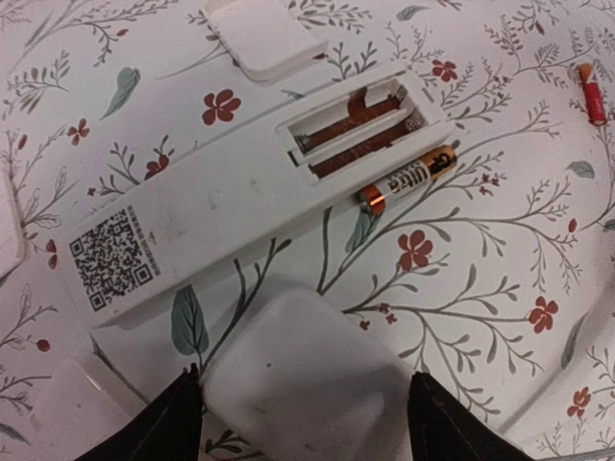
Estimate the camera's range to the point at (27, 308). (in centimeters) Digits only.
10.6

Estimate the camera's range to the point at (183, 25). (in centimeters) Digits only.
13.1

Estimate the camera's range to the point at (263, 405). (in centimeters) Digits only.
8.7

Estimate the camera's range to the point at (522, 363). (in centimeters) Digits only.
11.4

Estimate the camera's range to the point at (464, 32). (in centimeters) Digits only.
14.0

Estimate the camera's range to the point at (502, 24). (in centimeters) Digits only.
14.4

